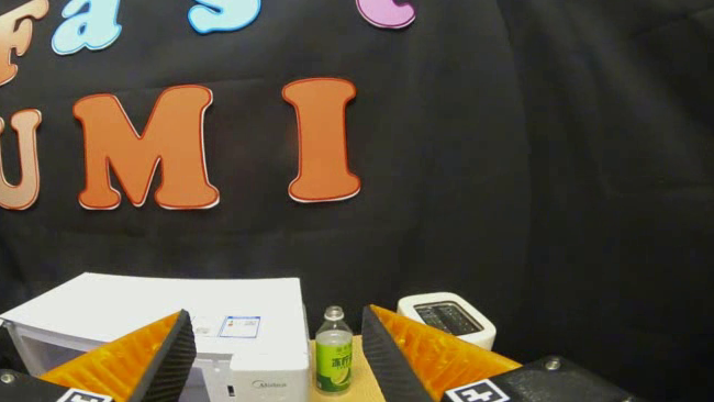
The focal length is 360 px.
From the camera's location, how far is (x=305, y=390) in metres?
0.295

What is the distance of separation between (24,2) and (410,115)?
114.9cm

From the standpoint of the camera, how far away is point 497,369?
0.099m

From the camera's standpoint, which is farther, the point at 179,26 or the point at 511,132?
the point at 511,132

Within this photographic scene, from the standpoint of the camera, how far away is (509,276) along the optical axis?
0.869m

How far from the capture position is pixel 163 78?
0.638m

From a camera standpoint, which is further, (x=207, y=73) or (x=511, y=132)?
(x=511, y=132)

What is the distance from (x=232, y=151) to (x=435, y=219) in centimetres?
48.8

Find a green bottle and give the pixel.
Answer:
(334,356)

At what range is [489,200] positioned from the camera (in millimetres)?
834

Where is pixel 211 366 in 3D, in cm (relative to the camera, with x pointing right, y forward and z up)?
(-13.1, 29.5, -19.4)

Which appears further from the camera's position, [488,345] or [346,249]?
[346,249]

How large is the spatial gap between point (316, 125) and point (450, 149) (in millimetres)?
321

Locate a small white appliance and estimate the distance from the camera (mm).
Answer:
(447, 317), 512 mm

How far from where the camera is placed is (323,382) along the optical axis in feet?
1.652

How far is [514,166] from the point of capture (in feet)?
2.765

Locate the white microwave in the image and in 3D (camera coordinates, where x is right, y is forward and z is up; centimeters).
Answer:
(234,337), at (-12.1, 33.7, -17.2)

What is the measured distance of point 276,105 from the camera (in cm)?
70.1

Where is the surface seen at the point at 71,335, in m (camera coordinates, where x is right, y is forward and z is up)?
(-0.298, 0.269, -0.190)

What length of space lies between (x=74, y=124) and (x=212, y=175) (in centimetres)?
37.9
